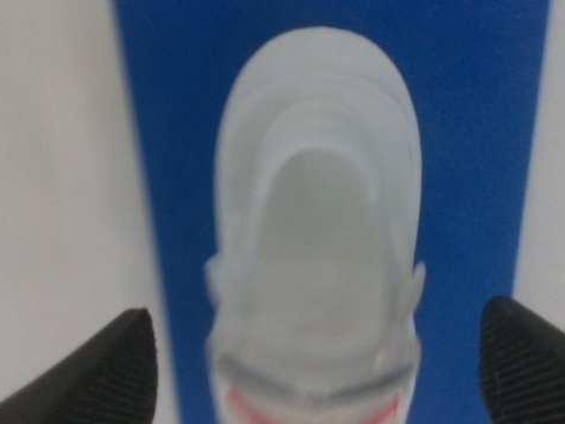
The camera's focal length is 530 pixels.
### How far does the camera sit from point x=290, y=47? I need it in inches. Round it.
It's about 6 inches away.

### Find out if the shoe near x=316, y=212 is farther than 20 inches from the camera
no

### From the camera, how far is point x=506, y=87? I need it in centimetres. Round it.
Point x=506, y=87 sits about 15 centimetres away.

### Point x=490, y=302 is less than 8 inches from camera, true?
yes

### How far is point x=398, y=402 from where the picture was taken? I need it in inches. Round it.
Looks like 7 inches.

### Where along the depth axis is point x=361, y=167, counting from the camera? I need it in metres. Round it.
Maybe 0.16 metres.

